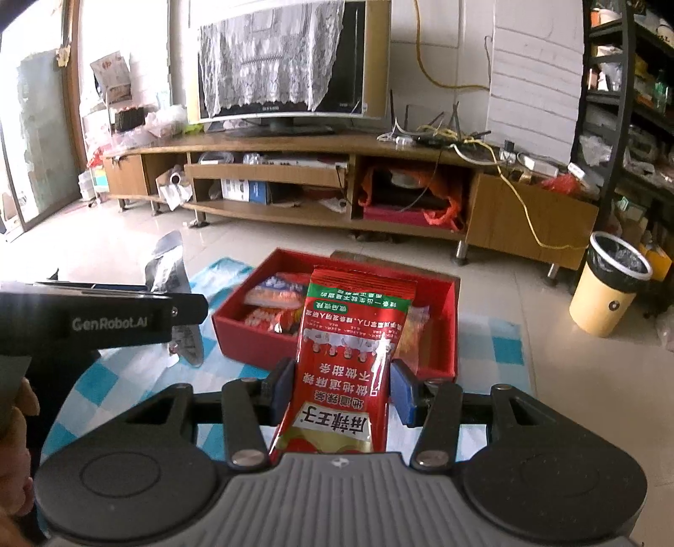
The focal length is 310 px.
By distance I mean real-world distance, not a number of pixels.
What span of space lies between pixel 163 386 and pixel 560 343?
0.97 m

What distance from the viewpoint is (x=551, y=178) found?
2.558ft

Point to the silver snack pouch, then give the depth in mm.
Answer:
(169, 265), 173 mm

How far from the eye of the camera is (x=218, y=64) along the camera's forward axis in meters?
0.99

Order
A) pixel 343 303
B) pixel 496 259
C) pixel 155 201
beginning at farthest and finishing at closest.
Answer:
1. pixel 155 201
2. pixel 496 259
3. pixel 343 303

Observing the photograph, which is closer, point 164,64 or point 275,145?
point 275,145

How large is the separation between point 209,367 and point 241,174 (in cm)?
87.6

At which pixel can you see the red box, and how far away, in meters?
[249,333], 0.340 meters

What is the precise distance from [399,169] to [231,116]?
0.76 meters

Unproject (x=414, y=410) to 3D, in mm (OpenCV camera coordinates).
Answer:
(24, 38, 95)

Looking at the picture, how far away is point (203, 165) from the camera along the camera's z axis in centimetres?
107.6

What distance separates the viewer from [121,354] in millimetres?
366

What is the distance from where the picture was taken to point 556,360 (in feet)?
2.34

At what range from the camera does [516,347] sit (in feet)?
1.36

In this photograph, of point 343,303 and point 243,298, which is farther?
point 243,298

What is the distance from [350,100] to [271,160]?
363 mm

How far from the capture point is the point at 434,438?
6.4 centimetres

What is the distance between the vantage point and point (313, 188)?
3.935 ft

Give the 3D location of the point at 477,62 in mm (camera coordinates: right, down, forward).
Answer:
(538, -902, 898)
